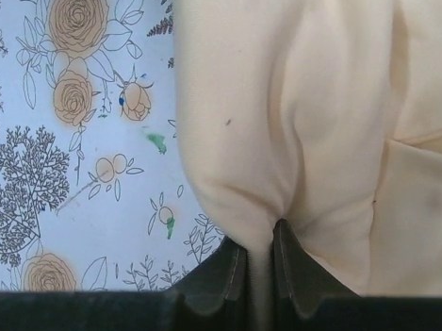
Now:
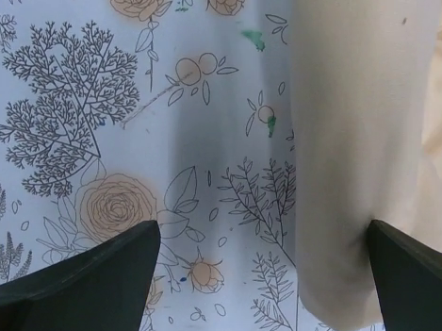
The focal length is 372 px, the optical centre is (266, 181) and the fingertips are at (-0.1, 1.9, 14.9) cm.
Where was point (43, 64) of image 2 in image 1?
[11, 158]
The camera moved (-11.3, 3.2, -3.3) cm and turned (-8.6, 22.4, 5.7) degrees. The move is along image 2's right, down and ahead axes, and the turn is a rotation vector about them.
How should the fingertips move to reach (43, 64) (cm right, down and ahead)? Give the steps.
Match in image 1: (11, 158)
Lens distortion: small
Without the rotation = (11, 158) rotated by (8.6, -22.4, -5.7) degrees = (-320, 123)
Parallax in x = -320 − 43 = -363 px
Pixels from centre = -320 − 266 = -586 px
Depth = (focal length × move right − pixels from centre × move ahead) ÷ parallax = (372 × (-11.3) − (-586) × (-3.3)) ÷ (-363) = (-4203.6 − 1933.8) ÷ (-363) = -6137.4 ÷ (-363) = 16.9 cm
Right of the camera ≈ -10.3 cm
Down from the camera ≈ -5.4 cm
Offset = (right, down, depth) − fingertips = (-10.3, -5.4, 16.9) − (-0.1, 1.9, 14.9) = (-10.2, -7.3, 2.0) cm
Between the fingers? no
